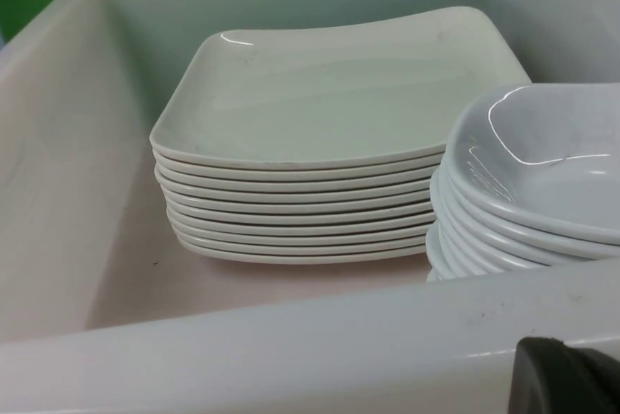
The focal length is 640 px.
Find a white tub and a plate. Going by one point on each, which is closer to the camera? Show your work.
White tub: pixel (25, 248), depth ≈ 31.3 cm
Plate: pixel (338, 96), depth ≈ 46.7 cm
Comparison: 31.3 < 46.7
Closer to the camera: white tub
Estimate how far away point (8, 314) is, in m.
0.290
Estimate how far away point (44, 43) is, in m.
0.389
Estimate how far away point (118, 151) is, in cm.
47.7
